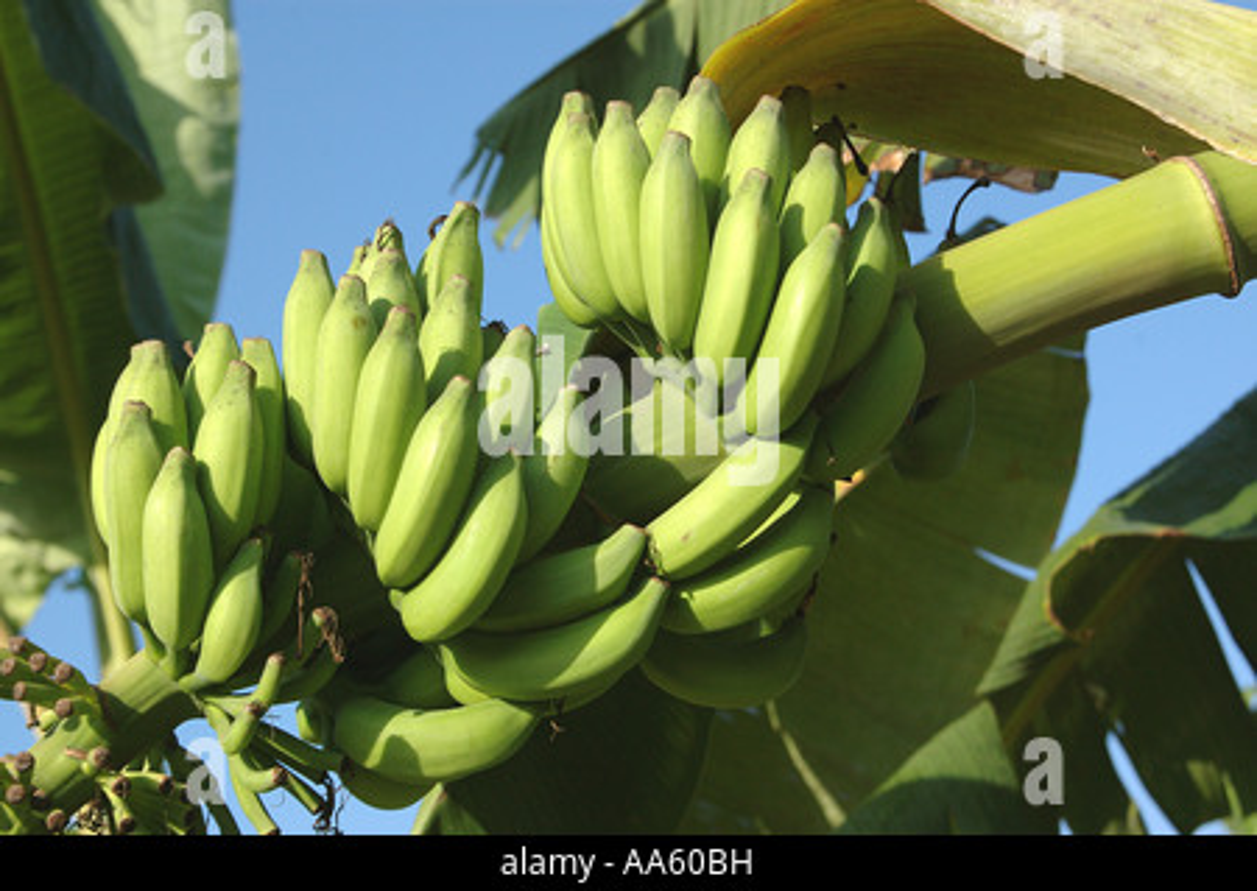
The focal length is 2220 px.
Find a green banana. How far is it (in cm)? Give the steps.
Position in the image: (562, 649)
Endpoints: (448, 671), (657, 621)
Size in the image = √((657 - 448)² + (671 - 621)²) = 215 px
Physical size ≈ 11.2 cm
Distance from the camera = focal length × physical size / size in the image = 2220 × 11.2 / 215 = 115.6 cm
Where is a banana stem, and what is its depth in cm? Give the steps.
Position in the image: (110, 730)
Endpoints: (37, 789), (171, 680)
Size in the image = √((171 - 37)² + (789 - 680)²) = 173 px
Physical size ≈ 9.5 cm
Distance from the camera = focal length × physical size / size in the image = 2220 × 9.5 / 173 = 121.9 cm
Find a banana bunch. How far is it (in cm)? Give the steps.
Position in the image: (205, 506)
Endpoints: (205, 328), (216, 688)
Size in the image = √((216 - 205)² + (688 - 328)²) = 360 px
Physical size ≈ 18.9 cm
Distance from the camera = focal length × physical size / size in the image = 2220 × 18.9 / 360 = 116.5 cm
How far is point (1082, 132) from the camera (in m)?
1.307
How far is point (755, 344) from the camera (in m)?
1.185
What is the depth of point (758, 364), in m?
1.167
